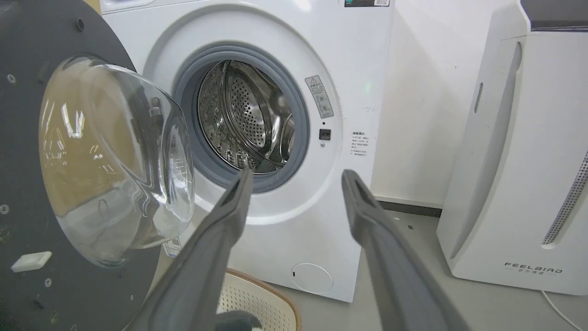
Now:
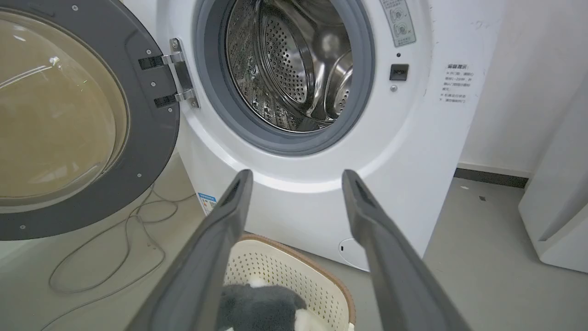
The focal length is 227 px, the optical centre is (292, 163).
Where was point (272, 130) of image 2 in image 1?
[234, 171]
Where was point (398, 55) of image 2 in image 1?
[323, 123]
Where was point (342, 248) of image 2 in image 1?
[293, 273]
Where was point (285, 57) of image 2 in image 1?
[247, 109]
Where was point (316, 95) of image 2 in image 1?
[273, 141]
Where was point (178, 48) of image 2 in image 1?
[156, 104]
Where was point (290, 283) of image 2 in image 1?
[247, 308]
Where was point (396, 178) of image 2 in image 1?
[330, 209]
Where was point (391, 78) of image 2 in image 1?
[320, 138]
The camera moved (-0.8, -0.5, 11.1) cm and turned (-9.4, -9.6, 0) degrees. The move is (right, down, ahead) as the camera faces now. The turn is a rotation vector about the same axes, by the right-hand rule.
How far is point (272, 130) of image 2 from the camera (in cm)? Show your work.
In image 1: (234, 171)
Lens distortion: small
Corrected for the turn = (234, 171) rotated by (9.4, 9.6, 0) degrees = (273, 134)
Parallax in y = 134 − 130 = 4 px, too small to triangulate
Depth ≈ 51.3 cm
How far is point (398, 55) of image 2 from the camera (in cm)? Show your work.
In image 1: (323, 123)
Lens distortion: small
Corrected for the turn = (323, 123) rotated by (9.4, 9.6, 0) degrees = (365, 81)
Parallax in x = 365 − 398 = -33 px
Pixels from centre = 365 − 292 = 73 px
Depth = (focal length × move right − pixels from centre × move ahead) ÷ parallax = (227 × (-0.8) − 73 × 11.1) ÷ (-33) = (-181.6 − 810.3) ÷ (-33) = -991.9 ÷ (-33) = 30.1 cm
